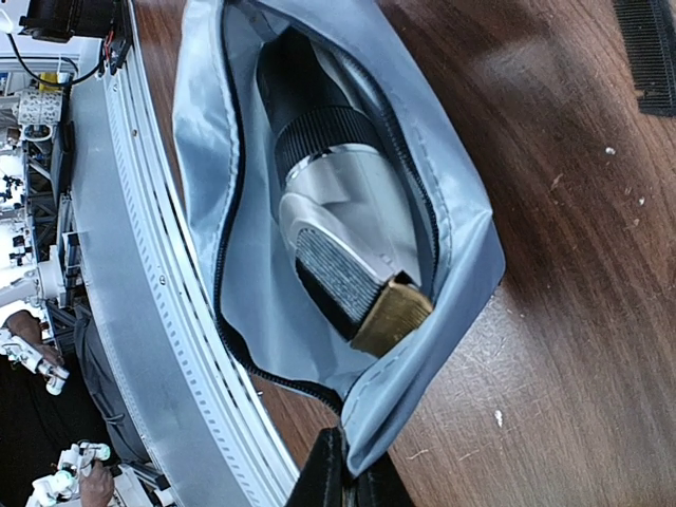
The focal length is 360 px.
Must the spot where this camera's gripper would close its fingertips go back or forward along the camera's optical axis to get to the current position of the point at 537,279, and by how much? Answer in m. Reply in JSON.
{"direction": "forward", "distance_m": 0.036}

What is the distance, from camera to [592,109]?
0.10 meters

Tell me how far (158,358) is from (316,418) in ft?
0.89

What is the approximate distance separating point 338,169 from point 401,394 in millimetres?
58

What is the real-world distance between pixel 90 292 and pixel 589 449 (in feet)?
2.74

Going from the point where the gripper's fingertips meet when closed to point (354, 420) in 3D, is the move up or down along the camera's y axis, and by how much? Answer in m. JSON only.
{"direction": "up", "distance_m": 0.017}

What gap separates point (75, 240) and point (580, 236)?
866 mm

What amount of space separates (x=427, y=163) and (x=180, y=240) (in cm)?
28.2

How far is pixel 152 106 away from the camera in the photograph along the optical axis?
0.32 meters

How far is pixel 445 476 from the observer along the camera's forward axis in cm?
16.8

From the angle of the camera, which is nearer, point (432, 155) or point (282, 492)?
point (432, 155)

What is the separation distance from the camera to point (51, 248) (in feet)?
2.67

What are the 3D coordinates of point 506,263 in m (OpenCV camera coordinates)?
(0.066, 0.005, 0.136)

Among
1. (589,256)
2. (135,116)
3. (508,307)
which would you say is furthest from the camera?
(135,116)

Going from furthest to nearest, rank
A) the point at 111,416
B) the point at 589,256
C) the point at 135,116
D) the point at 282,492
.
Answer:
the point at 111,416, the point at 135,116, the point at 282,492, the point at 589,256

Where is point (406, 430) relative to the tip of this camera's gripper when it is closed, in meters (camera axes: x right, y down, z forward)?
(0.033, 0.045, 0.088)

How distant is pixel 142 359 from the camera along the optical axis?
44.9 centimetres

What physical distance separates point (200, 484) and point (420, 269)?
0.53 meters

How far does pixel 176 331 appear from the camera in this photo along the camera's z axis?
33.7 centimetres

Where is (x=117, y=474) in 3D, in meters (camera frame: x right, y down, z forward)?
(-0.634, 0.629, 0.731)

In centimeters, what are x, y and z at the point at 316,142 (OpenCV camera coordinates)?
(-0.8, -3.1, 10.0)

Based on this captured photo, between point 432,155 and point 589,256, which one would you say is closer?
point 432,155

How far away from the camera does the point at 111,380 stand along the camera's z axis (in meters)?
0.76

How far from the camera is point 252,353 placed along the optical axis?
0.319 ft

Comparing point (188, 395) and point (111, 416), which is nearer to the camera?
point (188, 395)

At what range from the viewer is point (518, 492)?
0.14 meters

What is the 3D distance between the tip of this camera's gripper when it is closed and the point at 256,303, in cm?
4.8
